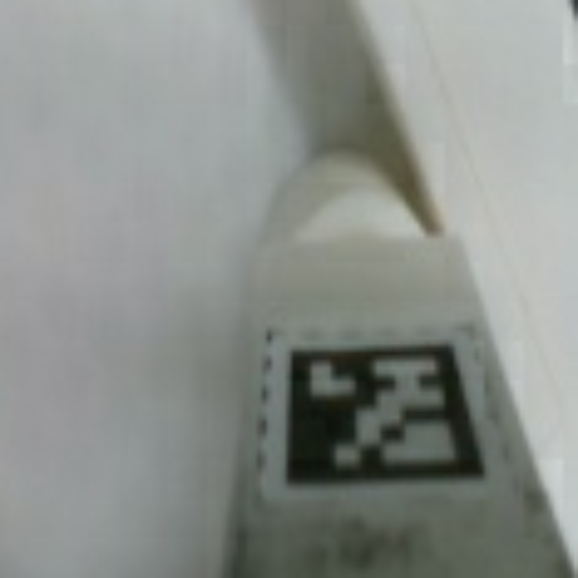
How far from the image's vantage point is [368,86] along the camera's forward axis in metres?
0.149

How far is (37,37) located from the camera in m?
0.146

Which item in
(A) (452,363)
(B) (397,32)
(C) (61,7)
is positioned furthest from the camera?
(C) (61,7)

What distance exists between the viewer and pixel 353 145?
151 millimetres

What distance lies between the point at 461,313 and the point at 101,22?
0.079 meters

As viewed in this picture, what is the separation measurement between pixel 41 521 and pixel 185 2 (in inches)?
2.54

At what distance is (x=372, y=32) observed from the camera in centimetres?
12.1

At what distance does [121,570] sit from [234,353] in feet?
0.114

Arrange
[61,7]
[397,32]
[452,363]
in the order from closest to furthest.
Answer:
[452,363], [397,32], [61,7]

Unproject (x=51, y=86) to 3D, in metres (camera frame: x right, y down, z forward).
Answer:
(-0.043, -0.021, 0.147)

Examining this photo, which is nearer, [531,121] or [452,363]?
[452,363]

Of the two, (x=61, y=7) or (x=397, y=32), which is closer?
(x=397, y=32)

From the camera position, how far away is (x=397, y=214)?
132 millimetres

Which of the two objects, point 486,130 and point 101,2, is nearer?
point 486,130

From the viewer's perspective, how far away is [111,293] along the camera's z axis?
0.153 meters

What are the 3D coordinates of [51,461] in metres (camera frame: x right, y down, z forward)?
(-0.047, 0.019, 0.157)

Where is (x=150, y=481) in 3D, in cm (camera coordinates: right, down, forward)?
(-2.8, 2.2, 15.8)

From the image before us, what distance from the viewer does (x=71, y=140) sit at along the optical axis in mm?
149

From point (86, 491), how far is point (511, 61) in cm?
9.4

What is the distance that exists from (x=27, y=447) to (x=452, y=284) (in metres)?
0.092

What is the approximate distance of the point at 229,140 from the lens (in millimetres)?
150

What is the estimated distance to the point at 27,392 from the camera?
0.508 feet
